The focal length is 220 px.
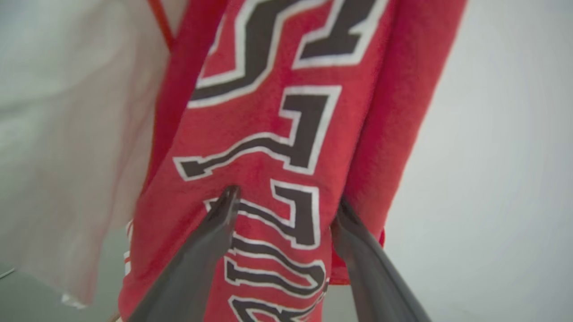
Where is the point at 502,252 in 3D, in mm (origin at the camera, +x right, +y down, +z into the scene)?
(441, 152, 423)

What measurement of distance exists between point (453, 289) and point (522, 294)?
13.1 centimetres

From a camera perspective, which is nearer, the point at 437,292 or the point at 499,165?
the point at 499,165

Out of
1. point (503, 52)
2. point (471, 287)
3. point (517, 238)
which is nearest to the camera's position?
point (503, 52)

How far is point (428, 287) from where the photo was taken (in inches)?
22.12

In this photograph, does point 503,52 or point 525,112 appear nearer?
point 503,52

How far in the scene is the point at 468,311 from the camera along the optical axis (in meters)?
0.493

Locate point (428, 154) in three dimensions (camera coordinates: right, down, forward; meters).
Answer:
(0.224, -0.038, 0.342)

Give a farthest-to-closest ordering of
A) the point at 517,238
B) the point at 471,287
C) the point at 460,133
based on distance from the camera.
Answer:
1. the point at 471,287
2. the point at 517,238
3. the point at 460,133

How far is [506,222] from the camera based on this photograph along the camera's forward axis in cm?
40.9

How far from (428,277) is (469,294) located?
0.090m

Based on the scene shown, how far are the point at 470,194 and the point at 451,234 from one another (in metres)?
0.105

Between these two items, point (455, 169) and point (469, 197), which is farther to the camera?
point (469, 197)

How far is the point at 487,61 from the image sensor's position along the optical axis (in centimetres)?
26.8

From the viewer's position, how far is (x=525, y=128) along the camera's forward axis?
0.362 meters

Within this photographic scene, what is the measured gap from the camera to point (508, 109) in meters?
0.373

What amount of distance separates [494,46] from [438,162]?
0.169m

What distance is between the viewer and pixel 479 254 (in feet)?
1.500

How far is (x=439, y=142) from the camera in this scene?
13.04 inches

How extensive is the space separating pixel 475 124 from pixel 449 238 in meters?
0.300

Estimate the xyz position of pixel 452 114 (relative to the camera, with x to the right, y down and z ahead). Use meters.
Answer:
(0.243, -0.093, 0.312)

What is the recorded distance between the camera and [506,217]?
40.8 cm
